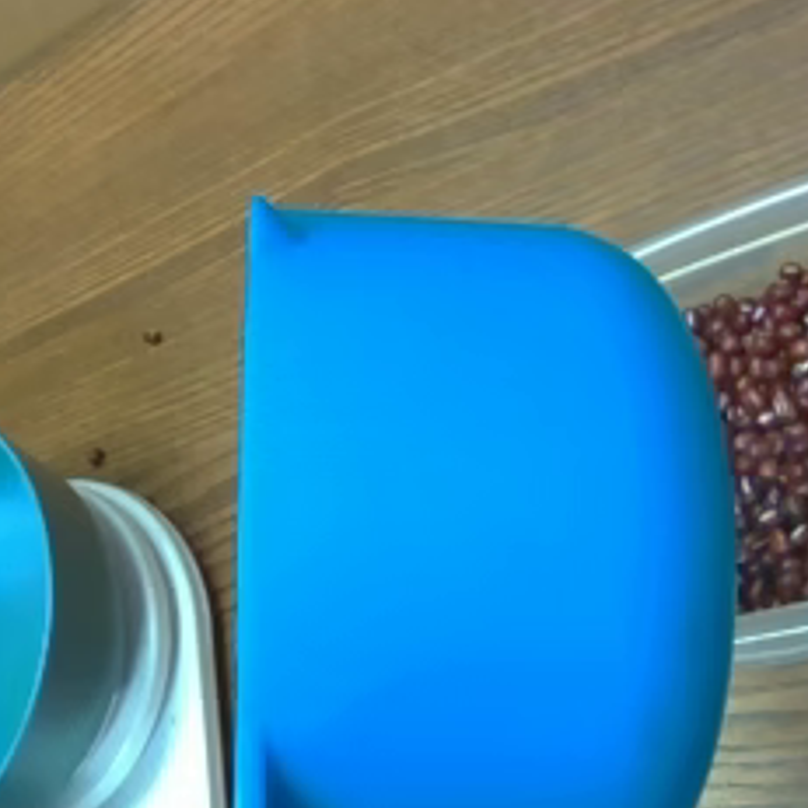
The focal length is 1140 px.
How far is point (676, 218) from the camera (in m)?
0.383
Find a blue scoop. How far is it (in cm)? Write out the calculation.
Pixel: (484, 463)
Edge pixels: (238, 562), (731, 577)
Span in pixels = √((731 - 238)² + (577 - 562)²) = 493 px
Physical span ≈ 4.2 cm
Depth = focal length × physical span / span in pixels = 1140 × 4.2 / 493 = 9.7 cm
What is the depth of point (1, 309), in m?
0.562
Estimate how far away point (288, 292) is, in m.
0.100
